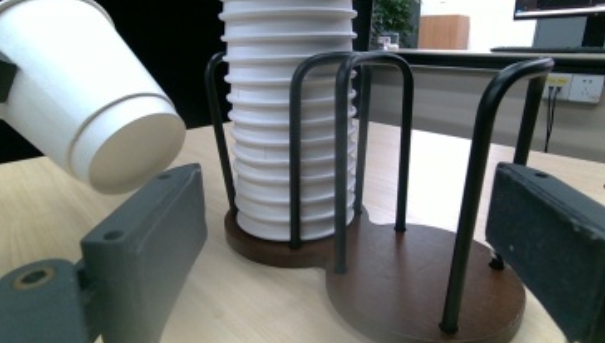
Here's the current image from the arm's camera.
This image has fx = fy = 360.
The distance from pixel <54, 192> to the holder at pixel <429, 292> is 356mm.
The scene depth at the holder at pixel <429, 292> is 189mm.
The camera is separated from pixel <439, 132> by 1580mm.
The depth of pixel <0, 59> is 176mm.
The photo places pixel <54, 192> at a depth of 360mm.
